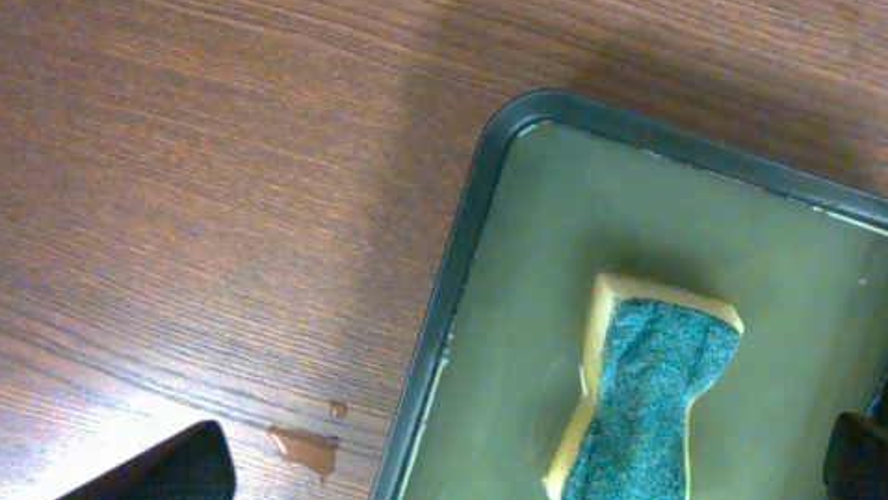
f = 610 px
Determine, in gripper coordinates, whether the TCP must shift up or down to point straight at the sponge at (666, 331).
down
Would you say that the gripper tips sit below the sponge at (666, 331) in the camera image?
yes
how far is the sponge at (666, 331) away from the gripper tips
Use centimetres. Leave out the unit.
13.1
